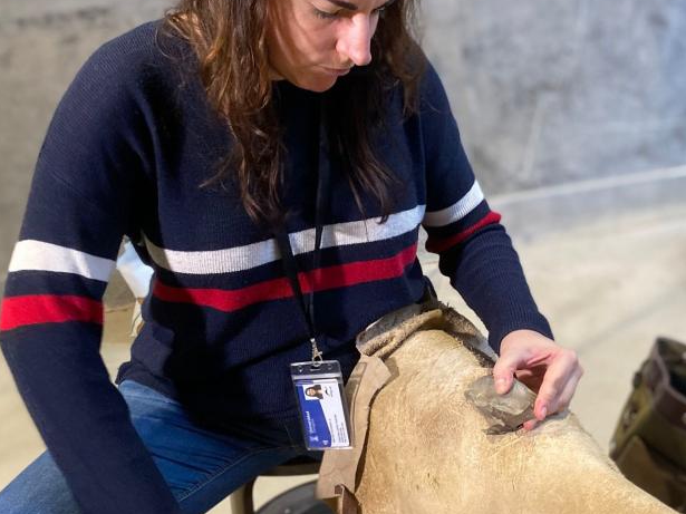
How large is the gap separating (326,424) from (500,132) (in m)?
2.19

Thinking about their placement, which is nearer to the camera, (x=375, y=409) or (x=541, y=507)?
(x=541, y=507)

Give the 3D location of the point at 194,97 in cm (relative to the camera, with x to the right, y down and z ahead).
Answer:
(-17, -18, 101)

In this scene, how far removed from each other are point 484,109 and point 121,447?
2335 mm

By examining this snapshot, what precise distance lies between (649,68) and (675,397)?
181cm

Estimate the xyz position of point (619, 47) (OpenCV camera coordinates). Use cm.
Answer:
(96, -73, 305)

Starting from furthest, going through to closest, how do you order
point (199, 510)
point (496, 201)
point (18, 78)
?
point (496, 201) > point (18, 78) > point (199, 510)

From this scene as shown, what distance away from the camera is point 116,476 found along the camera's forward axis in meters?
0.96

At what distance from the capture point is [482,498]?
90 centimetres

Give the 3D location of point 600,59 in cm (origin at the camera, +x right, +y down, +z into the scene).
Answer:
(89, -68, 306)

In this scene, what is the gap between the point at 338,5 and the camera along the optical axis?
0.94m

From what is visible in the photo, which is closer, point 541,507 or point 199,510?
point 541,507

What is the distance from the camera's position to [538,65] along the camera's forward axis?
3.04m

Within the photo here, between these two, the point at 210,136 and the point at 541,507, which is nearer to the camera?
the point at 541,507

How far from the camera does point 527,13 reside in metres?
2.96

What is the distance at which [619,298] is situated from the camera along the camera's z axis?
9.05 feet

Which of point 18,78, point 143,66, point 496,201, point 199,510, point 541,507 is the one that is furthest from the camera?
point 496,201

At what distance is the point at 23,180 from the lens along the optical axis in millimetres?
2852

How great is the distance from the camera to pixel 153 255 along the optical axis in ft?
3.60

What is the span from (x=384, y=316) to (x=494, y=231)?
231 mm

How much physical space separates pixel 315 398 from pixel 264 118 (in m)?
0.35

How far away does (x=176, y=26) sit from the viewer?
3.31 ft

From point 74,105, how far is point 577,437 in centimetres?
63
